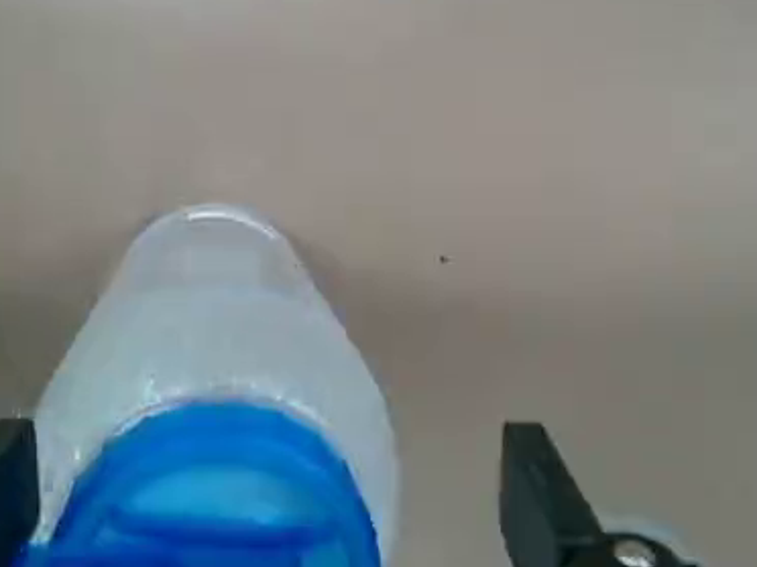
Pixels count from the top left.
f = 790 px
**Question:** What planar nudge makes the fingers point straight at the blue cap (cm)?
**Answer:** 0.8 centimetres to the left and 0.7 centimetres down

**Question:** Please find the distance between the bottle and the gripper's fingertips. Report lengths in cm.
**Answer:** around 1.8 centimetres

